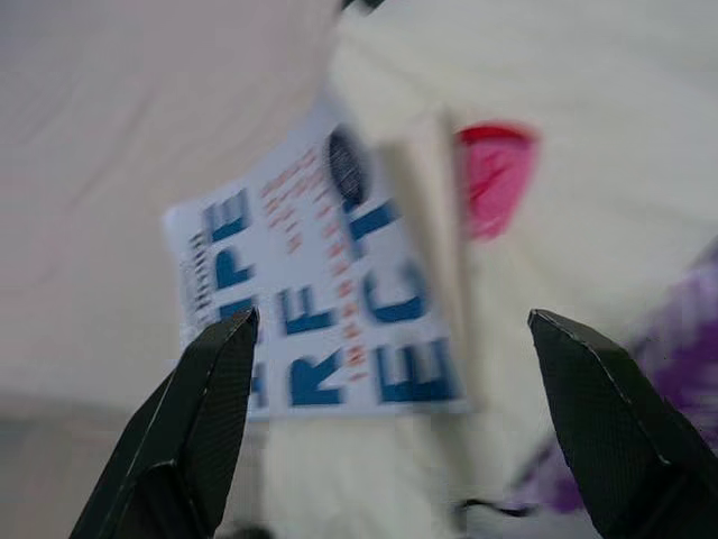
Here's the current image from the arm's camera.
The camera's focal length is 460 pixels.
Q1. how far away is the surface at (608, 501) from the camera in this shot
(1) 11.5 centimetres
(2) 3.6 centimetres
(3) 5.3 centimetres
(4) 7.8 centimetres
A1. (4)

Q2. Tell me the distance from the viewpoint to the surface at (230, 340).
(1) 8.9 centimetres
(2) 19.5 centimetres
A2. (1)

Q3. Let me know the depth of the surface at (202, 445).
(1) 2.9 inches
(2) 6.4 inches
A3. (1)

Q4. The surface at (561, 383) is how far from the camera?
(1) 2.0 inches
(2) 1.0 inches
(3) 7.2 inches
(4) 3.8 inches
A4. (4)

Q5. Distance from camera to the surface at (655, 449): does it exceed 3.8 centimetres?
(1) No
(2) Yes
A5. (2)

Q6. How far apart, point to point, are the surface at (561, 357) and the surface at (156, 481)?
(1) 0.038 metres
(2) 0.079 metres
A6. (2)

